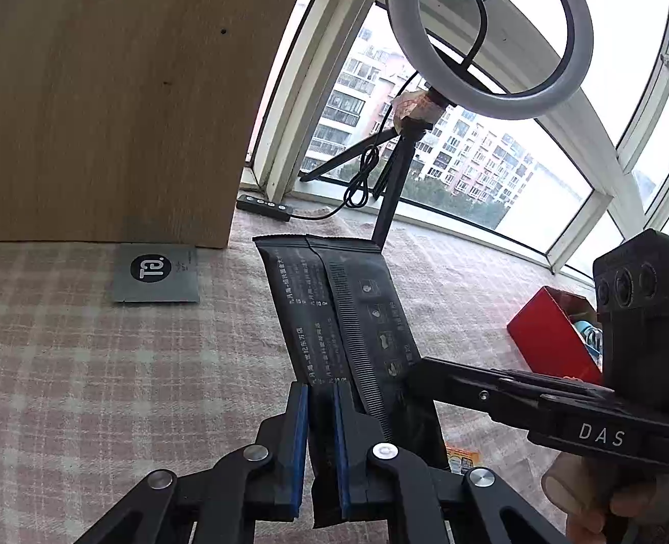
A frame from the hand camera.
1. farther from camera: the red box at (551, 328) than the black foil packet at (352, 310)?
Yes
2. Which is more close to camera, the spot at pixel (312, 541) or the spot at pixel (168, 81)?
The spot at pixel (312, 541)
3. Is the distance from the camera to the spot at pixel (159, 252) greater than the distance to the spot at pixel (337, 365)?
Yes
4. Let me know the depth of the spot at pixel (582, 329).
0.401 m
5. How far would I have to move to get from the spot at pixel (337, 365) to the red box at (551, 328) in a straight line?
0.365 m
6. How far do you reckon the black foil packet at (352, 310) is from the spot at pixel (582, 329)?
0.486 m
